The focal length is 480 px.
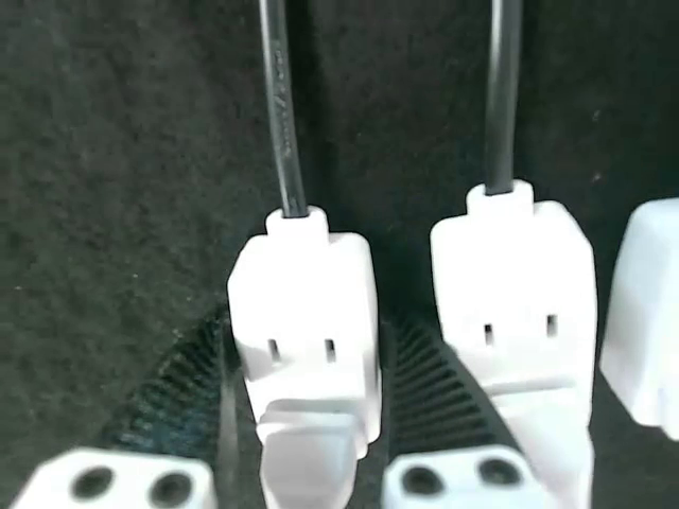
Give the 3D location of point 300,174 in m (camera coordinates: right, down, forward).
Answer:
(-0.007, -0.015, 0.097)

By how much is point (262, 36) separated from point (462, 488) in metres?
0.080

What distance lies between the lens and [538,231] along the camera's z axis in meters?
0.093

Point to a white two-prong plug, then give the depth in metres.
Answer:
(308, 456), 0.102 metres

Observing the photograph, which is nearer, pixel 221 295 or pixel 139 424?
pixel 139 424

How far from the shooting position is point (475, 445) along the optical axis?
0.270 ft

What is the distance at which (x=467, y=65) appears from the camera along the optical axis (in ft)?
0.301

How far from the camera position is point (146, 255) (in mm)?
110

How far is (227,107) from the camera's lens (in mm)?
92

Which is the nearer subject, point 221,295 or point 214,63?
point 214,63

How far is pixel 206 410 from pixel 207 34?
6.9cm

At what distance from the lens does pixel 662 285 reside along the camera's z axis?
0.097 meters

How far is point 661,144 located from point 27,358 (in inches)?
6.36

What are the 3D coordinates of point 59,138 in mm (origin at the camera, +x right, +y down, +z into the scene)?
(-54, -22, 96)

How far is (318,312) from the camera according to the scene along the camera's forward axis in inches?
3.85

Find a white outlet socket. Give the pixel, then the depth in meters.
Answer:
[305, 302], 0.097 meters

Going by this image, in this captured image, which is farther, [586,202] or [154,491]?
[586,202]

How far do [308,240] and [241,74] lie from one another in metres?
0.034

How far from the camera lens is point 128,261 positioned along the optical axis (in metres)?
0.111
